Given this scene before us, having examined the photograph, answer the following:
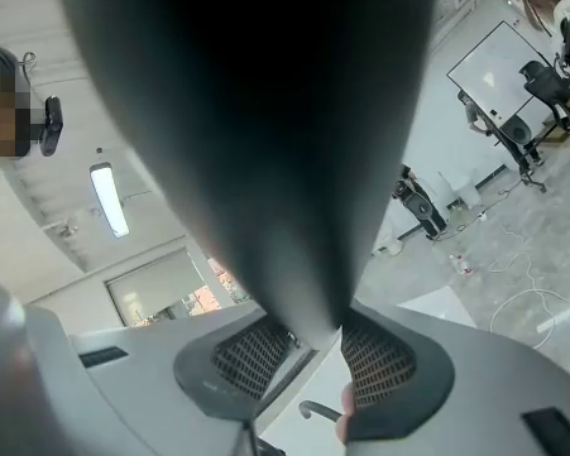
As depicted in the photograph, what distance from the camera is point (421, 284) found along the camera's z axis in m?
1.88

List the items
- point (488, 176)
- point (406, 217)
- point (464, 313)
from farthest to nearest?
point (406, 217), point (488, 176), point (464, 313)

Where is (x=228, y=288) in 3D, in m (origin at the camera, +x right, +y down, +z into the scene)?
(-1.054, 1.118, 3.487)

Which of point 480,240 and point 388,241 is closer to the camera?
point 480,240

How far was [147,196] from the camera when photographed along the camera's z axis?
2.21m

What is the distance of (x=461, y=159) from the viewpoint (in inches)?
92.55

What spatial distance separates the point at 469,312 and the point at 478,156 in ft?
9.54

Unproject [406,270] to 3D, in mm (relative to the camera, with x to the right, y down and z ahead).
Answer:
(1773, 683, 2485)

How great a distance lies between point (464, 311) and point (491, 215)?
6.321 ft

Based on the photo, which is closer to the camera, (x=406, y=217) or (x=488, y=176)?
(x=488, y=176)

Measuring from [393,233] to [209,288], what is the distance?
364.5 cm

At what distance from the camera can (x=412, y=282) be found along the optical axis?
207.8 centimetres

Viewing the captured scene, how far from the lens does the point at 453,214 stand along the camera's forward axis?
8.205 ft

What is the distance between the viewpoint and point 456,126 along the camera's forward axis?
2205 millimetres

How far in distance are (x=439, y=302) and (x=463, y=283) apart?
101.0cm

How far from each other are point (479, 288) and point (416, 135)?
2.95 metres

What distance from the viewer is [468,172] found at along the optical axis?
2347 millimetres

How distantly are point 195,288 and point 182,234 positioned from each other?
0.99 m

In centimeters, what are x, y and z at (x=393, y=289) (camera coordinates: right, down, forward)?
(145.7, 88.7, 232.8)

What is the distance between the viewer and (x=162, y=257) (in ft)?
10.35

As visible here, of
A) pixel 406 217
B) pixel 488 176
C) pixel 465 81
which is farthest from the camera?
pixel 406 217

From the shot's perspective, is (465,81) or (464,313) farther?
(465,81)

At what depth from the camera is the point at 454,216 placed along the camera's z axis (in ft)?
7.93
